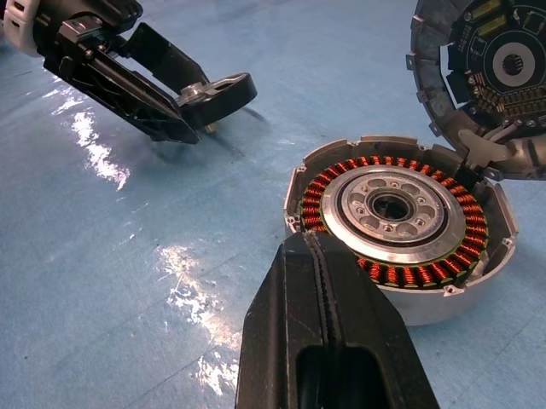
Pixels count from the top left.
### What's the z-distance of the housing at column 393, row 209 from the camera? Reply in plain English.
Its depth is about 15.3 cm.

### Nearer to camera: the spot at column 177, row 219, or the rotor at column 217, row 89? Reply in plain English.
It's the spot at column 177, row 219.

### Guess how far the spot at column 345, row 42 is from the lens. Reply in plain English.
35.8 cm.

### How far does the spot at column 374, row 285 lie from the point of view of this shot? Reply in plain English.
It's roughly 7.4 cm from the lens.

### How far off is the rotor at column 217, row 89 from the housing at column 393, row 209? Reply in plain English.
They're about 14.0 cm apart.

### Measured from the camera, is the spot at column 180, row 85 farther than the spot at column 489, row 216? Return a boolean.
True

